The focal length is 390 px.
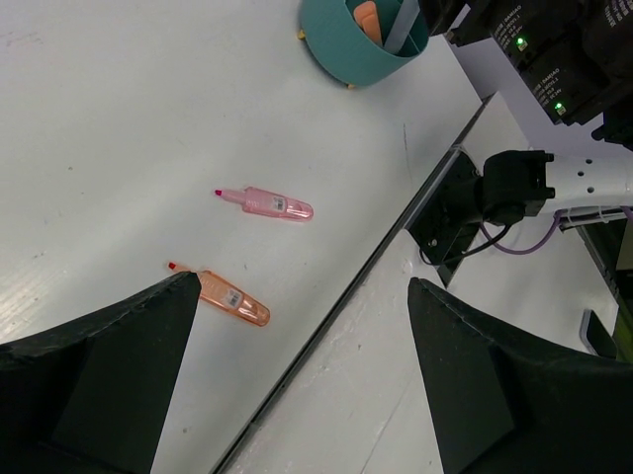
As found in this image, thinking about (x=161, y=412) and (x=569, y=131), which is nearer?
(x=161, y=412)

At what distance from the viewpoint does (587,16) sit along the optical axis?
0.253 m

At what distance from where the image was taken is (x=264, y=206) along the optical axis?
1.349 feet

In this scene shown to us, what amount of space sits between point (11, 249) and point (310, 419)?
0.318 m

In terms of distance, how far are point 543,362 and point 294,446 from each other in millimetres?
392

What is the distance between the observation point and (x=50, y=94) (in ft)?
1.070

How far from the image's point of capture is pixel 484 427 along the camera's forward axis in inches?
3.24

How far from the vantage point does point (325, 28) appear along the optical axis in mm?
436

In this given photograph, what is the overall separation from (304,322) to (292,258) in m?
0.073

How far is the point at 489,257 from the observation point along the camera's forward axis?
64.9 cm

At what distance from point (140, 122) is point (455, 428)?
1.211 feet

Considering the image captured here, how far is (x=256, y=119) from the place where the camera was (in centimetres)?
43.4

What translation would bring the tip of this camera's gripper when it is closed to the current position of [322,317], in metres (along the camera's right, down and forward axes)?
(0.013, 0.072, 0.299)

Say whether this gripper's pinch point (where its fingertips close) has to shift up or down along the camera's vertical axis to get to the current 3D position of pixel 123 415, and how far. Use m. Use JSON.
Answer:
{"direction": "down", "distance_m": 0.027}

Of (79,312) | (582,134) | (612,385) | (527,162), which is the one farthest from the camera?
(582,134)

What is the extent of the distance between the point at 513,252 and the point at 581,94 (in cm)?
45.6

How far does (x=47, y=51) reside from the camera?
0.329 meters

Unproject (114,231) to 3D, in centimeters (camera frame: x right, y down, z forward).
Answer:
(-17.8, -0.8, 33.9)

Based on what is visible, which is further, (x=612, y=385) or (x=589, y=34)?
(x=589, y=34)

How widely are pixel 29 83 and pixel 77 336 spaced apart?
1.100 ft

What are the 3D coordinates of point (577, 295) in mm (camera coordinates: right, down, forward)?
(544, 115, 803)

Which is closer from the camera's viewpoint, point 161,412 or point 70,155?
point 161,412

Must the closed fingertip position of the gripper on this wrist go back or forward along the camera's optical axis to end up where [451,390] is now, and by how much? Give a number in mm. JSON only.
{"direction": "back", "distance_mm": 47}

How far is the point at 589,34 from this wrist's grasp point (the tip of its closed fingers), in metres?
0.260

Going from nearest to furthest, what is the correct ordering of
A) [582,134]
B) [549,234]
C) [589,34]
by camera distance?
[589,34], [582,134], [549,234]

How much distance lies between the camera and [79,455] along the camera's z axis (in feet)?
0.261

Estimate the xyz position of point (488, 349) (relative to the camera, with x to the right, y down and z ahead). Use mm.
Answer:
(36, 23, 81)
